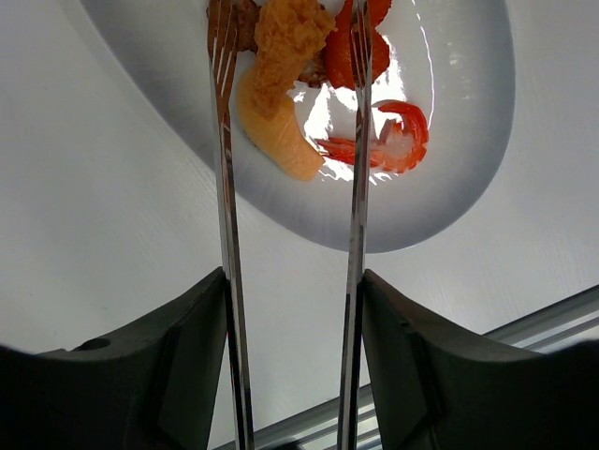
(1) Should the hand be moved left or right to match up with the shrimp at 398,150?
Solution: right
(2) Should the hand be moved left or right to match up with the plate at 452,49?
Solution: right
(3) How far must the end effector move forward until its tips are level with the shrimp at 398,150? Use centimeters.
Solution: about 11.6 centimetres
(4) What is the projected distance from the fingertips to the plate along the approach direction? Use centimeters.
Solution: about 14.7 centimetres
